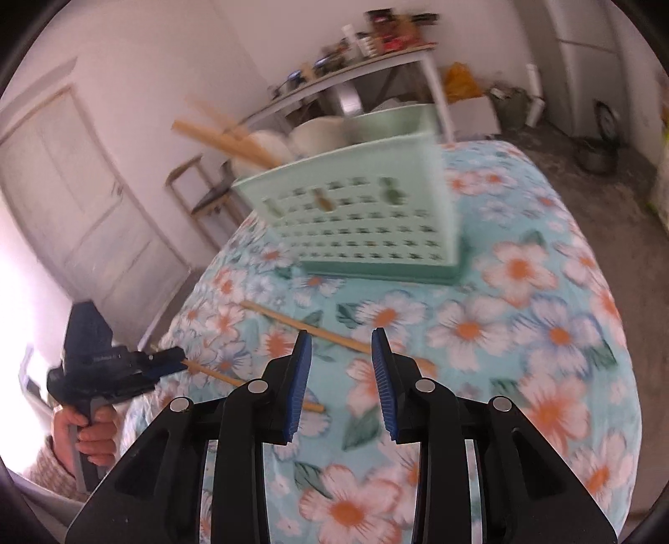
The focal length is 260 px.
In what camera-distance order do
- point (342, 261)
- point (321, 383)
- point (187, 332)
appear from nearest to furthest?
point (321, 383) → point (342, 261) → point (187, 332)

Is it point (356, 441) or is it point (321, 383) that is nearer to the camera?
point (356, 441)

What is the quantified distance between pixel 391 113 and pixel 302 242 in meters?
0.153

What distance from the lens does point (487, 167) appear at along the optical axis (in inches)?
11.05

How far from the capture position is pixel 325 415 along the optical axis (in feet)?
0.555

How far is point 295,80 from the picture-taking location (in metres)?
1.242

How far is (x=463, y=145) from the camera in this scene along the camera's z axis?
1.120ft

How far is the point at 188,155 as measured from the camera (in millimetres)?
1490

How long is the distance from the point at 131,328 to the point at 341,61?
82.94 inches

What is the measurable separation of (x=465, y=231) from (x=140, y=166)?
189.3 cm

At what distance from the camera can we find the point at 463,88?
4.236 ft

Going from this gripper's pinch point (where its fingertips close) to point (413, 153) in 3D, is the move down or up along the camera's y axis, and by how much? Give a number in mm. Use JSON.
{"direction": "up", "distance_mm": 105}

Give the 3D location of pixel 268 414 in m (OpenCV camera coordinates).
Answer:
(-0.023, 0.043, 0.068)

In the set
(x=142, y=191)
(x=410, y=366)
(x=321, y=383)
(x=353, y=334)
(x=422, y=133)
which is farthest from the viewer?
(x=142, y=191)

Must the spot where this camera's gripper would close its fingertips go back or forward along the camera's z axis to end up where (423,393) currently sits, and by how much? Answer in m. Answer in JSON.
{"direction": "back", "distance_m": 0.056}

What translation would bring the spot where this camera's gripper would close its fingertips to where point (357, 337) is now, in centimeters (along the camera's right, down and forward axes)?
(1.2, 1.5, 8.1)

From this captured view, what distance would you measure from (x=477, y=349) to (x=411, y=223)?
0.335ft

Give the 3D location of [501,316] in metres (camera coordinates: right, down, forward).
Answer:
(0.118, 0.031, 0.162)

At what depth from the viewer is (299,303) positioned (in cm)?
26.7

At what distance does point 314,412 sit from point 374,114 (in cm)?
23.1

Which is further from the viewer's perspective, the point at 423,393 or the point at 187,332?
the point at 187,332

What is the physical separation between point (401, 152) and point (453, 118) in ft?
5.724

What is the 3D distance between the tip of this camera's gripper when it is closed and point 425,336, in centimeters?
8.4

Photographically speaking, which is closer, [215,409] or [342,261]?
[215,409]

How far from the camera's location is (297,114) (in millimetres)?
1654

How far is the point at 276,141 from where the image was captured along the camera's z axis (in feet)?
0.773

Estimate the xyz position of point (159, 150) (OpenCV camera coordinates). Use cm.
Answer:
(-126.9, -86.6, 129.5)
